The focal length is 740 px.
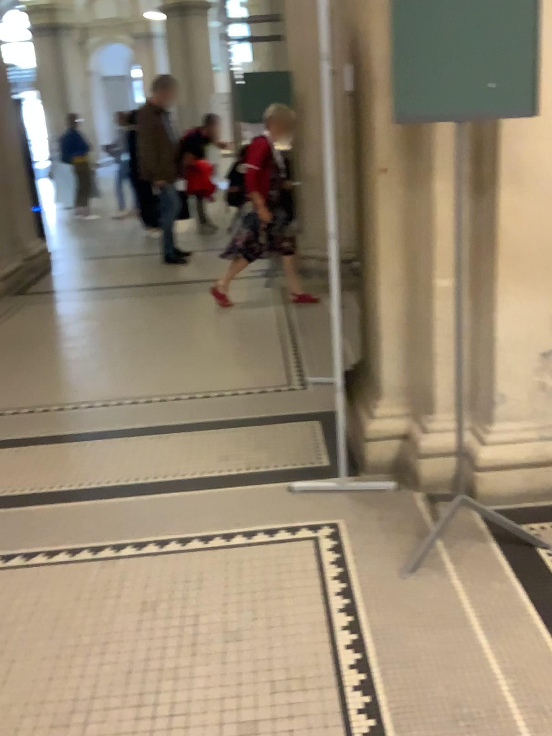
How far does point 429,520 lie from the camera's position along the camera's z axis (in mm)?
2683

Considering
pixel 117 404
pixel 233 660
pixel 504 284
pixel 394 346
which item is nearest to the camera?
pixel 233 660

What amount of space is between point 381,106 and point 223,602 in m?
1.85

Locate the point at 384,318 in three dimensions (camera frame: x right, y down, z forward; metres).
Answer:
(0.44, -0.20, 2.97)

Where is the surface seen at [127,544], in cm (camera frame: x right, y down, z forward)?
(-54, 65, 273)

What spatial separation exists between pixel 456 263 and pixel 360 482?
1.15 meters

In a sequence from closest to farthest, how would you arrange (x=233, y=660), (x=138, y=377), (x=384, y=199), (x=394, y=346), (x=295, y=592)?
1. (x=233, y=660)
2. (x=295, y=592)
3. (x=384, y=199)
4. (x=394, y=346)
5. (x=138, y=377)

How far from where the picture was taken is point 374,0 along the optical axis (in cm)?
265

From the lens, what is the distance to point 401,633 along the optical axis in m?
2.16

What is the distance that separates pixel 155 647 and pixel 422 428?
1.34 metres

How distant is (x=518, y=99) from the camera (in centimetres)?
197

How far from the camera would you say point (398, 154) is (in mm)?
2773

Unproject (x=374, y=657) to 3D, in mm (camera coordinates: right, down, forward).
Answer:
(274, 806, 2071)

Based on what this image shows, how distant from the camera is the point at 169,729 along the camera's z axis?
190 cm

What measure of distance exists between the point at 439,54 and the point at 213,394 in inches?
94.8

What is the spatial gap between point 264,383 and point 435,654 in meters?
2.29

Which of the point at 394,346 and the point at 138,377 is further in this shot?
the point at 138,377

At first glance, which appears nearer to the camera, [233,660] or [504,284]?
[233,660]

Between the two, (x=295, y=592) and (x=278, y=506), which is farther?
(x=278, y=506)

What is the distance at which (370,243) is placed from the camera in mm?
2877

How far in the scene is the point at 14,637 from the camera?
7.55ft

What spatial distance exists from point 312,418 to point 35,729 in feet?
6.70

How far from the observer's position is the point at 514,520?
8.77 ft
